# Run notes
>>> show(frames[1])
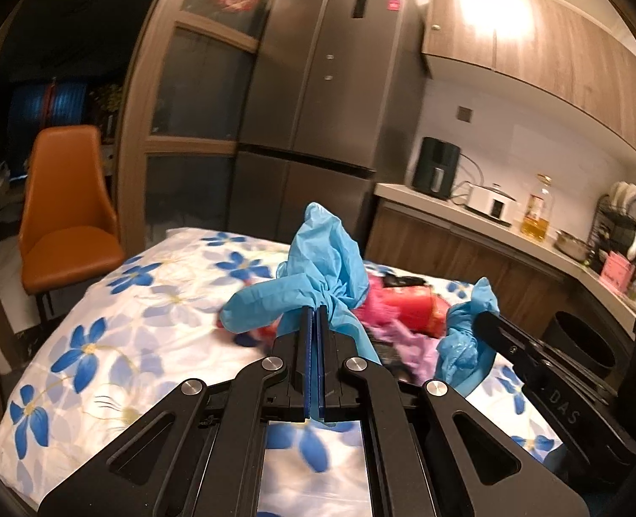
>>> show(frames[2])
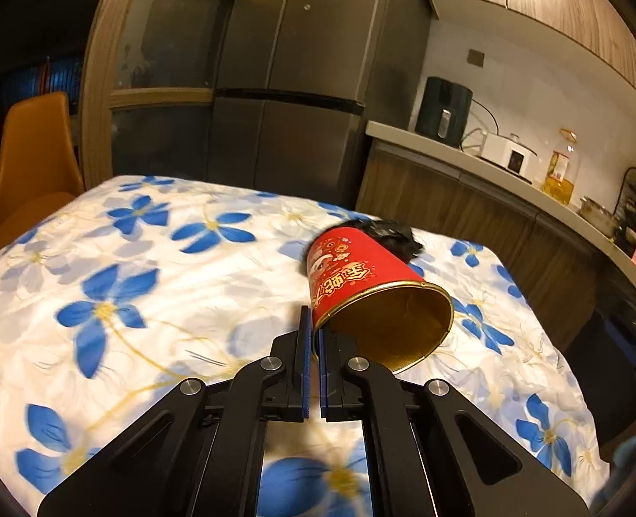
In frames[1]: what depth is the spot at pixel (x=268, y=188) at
Looks like 1.139 m.
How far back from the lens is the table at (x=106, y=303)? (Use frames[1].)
Roughly 0.256 m from the viewpoint.
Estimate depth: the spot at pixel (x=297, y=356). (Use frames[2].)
0.086 m.
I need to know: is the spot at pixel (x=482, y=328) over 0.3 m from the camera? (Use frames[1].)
no
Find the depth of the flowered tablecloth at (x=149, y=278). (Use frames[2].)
Roughly 0.189 m from the viewpoint.
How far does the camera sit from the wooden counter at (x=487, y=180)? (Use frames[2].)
0.644 m from the camera.
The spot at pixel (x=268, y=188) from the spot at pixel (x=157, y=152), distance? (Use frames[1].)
approx 0.538 m
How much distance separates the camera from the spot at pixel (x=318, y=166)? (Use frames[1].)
It's about 0.991 m away.
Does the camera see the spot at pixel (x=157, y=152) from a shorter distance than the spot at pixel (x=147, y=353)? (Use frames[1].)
no
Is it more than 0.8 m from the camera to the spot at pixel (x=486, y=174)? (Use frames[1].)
yes
